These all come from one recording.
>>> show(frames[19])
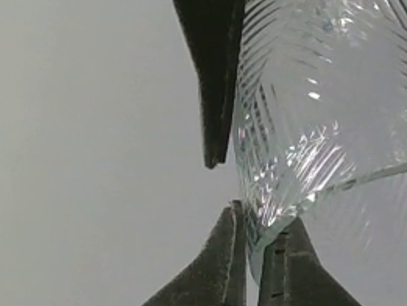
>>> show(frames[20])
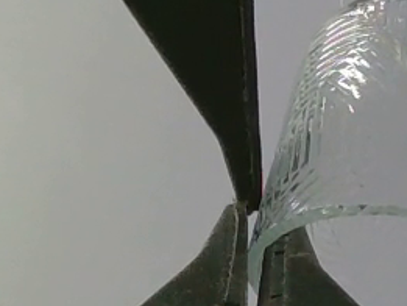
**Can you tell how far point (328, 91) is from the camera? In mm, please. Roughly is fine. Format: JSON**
{"estimate_mm": 134}

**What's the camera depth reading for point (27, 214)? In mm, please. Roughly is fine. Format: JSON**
{"estimate_mm": 620}

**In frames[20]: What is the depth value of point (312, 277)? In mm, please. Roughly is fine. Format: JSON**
{"estimate_mm": 94}

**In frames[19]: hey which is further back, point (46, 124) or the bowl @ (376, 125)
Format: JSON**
{"estimate": "point (46, 124)"}

